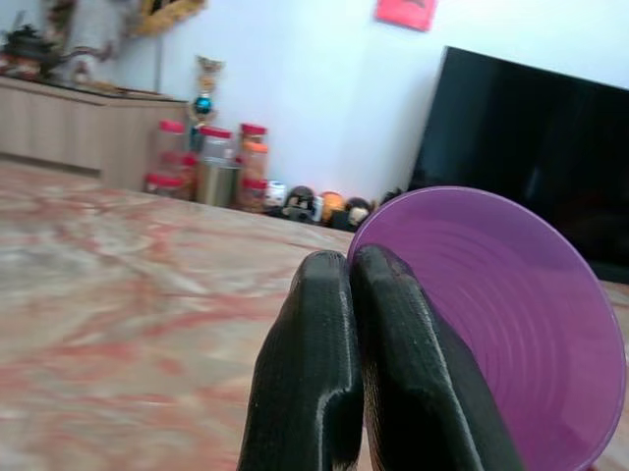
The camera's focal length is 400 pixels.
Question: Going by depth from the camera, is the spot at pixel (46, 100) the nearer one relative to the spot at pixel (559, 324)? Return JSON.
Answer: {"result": false}

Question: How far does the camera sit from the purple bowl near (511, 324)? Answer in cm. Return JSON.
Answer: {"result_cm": 12.7}

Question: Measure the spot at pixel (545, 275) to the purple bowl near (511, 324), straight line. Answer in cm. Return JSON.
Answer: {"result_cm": 1.9}

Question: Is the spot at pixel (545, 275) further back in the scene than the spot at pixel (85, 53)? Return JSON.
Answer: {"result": false}

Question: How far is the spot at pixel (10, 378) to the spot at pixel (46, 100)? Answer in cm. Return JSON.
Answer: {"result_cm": 79.8}

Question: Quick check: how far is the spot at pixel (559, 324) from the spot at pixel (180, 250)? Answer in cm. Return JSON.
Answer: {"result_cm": 52.8}

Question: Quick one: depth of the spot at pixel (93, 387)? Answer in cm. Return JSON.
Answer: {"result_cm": 30.0}

